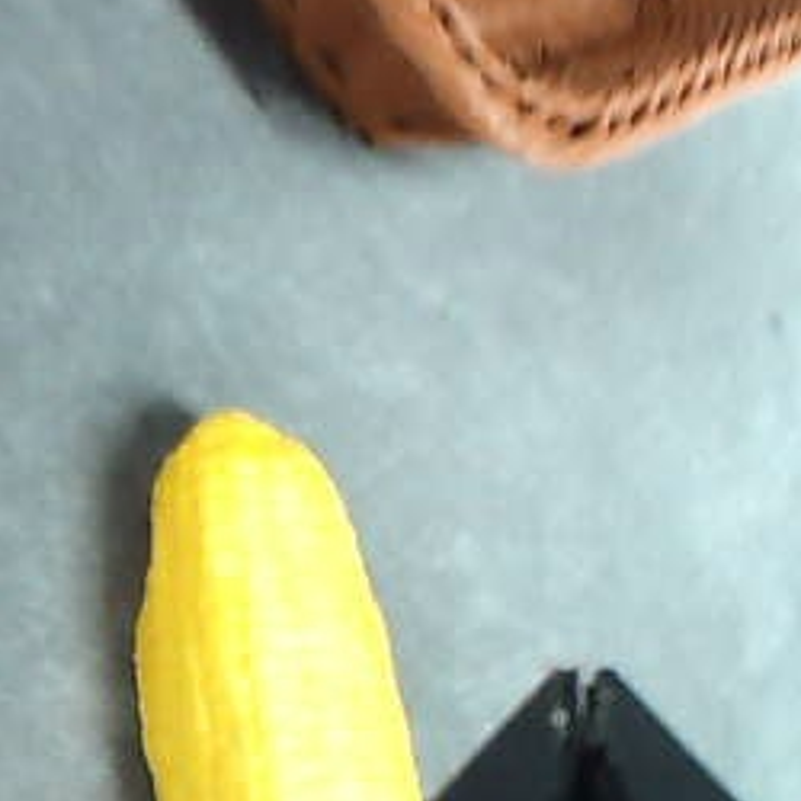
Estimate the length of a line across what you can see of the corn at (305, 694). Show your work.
True size ≈ 4.2 cm
Endpoints: (143, 711), (395, 685)
Apparent size = sqrt((395 - 143)^2 + (711 - 685)^2) = 253 px
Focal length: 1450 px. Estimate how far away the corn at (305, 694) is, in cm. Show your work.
Depth = focal length * true size / apparent size = 1450 * 4.2 / 253 = 24.1 cm
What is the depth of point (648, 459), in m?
0.368
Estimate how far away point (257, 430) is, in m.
0.263
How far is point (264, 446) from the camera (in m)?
0.259
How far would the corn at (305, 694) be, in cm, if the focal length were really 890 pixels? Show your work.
Depth = focal length * true size / apparent size = 890 * 4.2 / 253 = 14.8 cm
